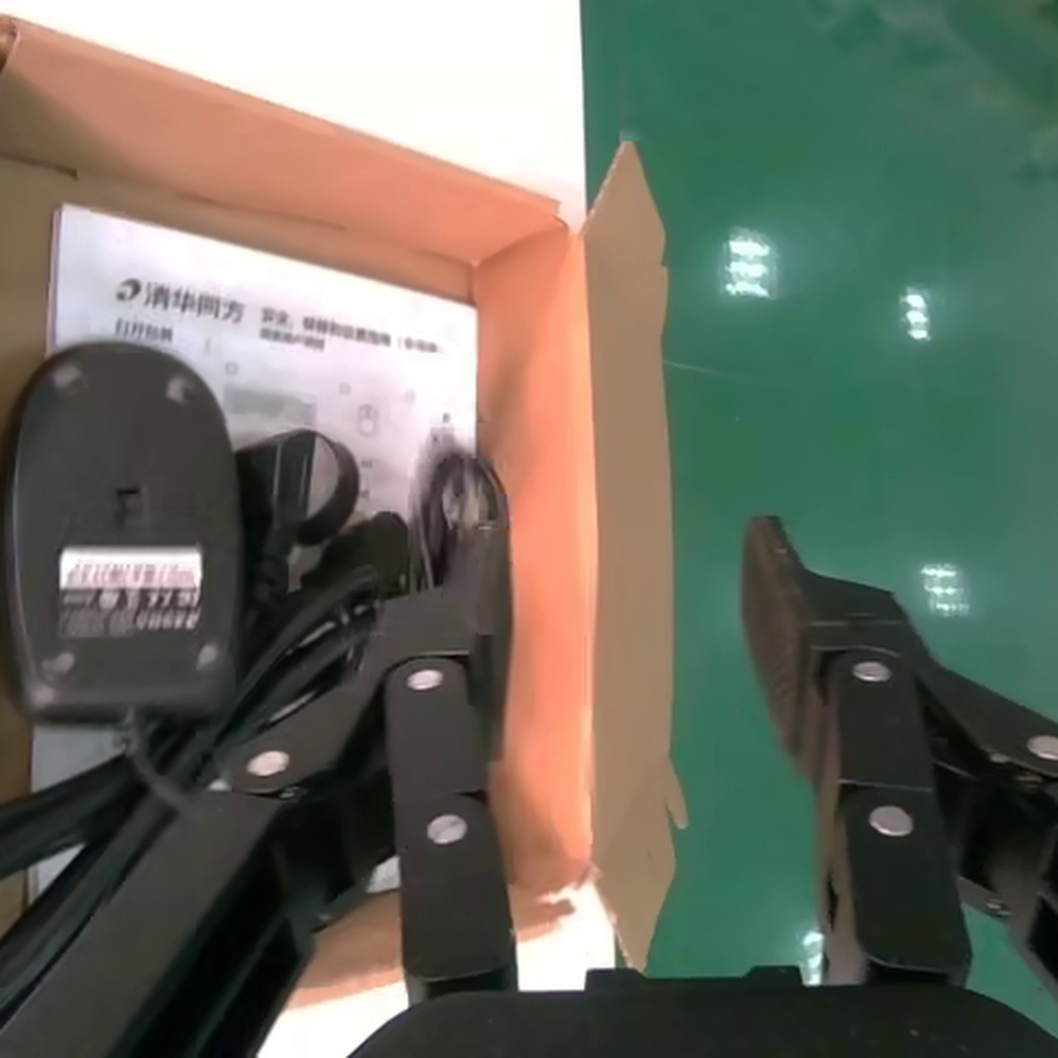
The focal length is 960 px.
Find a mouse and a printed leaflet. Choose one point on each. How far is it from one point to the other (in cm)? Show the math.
Mouse: pixel (122, 530), depth: about 23.4 cm
Printed leaflet: pixel (294, 285), depth: about 30.4 cm
Difference across the image: about 8.1 cm
Depth difference = 30.4 - 23.4 = 7.0 cm
Total distance = sqrt(difference across the image^2 + depth difference^2) = sqrt(8.1^2 + 7.0^2) = 10.7 cm
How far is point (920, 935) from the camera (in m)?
0.086
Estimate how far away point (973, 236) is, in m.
2.204
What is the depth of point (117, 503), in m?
0.235
